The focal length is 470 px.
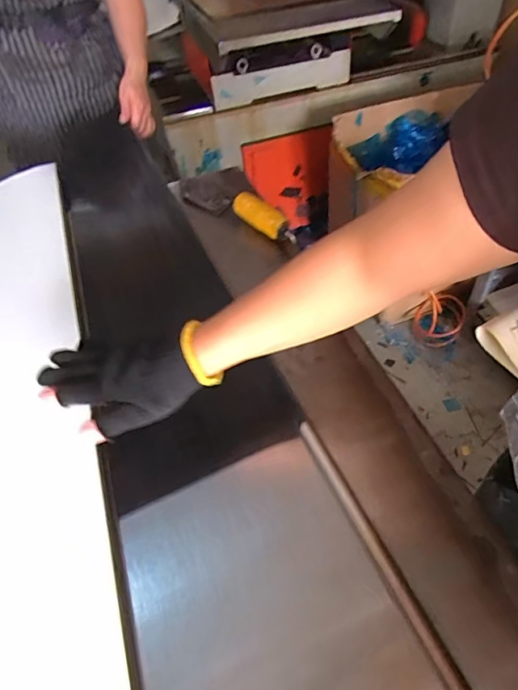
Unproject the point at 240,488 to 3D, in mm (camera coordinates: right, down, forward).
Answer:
(-18, 144, 486)

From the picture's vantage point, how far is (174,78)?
1.865m

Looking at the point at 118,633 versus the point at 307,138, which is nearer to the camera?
the point at 118,633

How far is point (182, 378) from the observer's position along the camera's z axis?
0.453m

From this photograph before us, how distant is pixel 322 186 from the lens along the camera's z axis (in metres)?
1.840

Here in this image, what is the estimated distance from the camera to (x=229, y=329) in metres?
0.436

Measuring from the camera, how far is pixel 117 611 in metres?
0.417

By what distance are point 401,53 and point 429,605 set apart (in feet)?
7.287

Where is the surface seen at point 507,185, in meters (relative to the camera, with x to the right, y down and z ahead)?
(0.128, -0.082, 0.229)

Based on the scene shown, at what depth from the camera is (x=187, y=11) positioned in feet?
4.602

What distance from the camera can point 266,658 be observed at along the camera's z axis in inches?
15.64

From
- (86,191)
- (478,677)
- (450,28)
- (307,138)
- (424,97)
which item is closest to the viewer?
(478,677)

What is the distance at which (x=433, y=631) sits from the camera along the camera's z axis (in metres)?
0.389

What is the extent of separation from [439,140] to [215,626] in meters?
1.516

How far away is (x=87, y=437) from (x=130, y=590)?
0.137 metres

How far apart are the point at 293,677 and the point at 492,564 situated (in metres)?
0.195

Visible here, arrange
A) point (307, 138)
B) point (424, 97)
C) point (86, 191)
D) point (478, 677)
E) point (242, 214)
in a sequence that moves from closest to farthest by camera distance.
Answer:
point (478, 677)
point (242, 214)
point (86, 191)
point (424, 97)
point (307, 138)

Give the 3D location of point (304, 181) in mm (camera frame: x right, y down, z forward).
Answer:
(178, -636, 1781)

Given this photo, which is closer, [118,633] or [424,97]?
[118,633]

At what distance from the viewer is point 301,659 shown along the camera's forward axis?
0.395 m

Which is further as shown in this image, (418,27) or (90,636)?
(418,27)

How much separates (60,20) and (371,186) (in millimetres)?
865

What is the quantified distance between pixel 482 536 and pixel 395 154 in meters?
1.315
